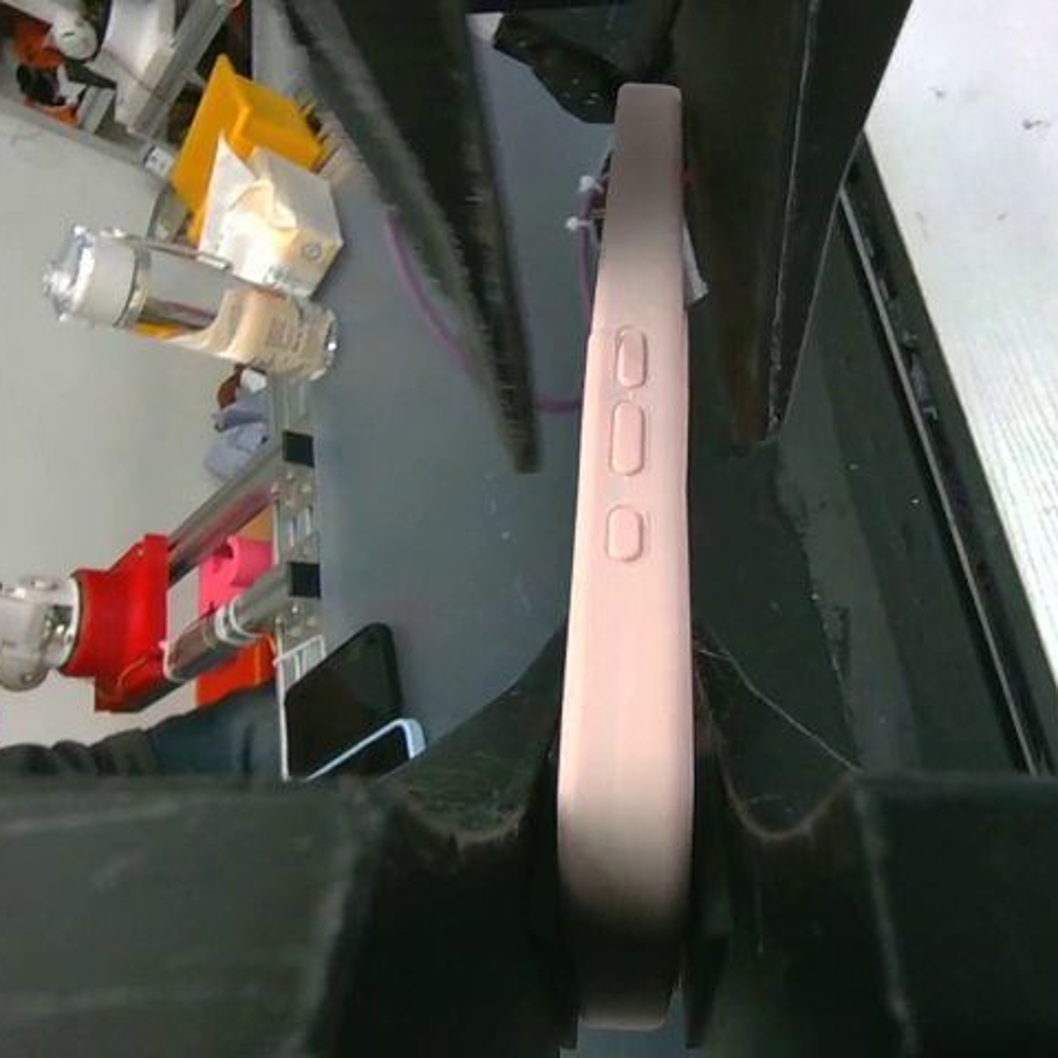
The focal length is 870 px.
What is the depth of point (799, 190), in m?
0.11
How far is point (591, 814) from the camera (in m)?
0.08
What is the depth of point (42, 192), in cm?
234.7
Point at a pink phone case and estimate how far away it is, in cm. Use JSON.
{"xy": [627, 706], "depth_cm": 8.5}
